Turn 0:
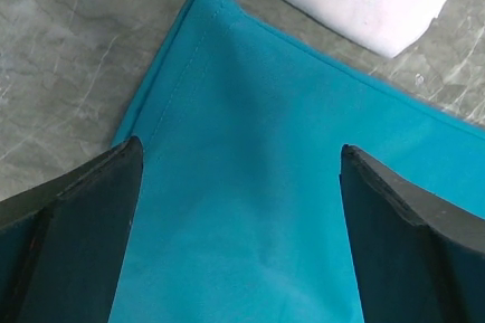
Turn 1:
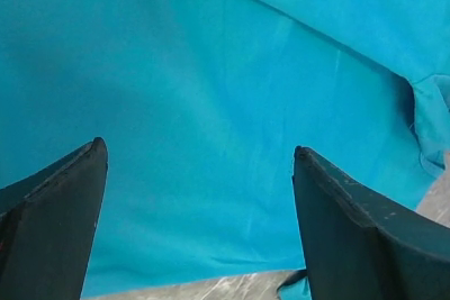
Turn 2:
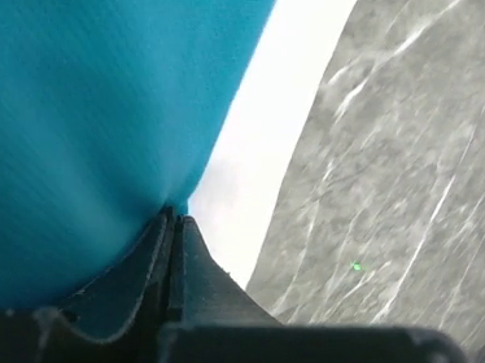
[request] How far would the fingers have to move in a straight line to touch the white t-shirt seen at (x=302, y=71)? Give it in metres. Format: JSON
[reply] {"value_m": 0.064}
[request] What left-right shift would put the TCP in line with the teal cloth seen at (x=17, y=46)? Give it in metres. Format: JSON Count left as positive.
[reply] {"left_m": 0.029}
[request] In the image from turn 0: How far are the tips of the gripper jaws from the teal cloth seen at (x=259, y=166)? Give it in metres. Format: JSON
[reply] {"value_m": 0.086}
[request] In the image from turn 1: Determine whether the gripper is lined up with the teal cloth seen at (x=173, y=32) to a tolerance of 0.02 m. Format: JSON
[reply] {"value": false}
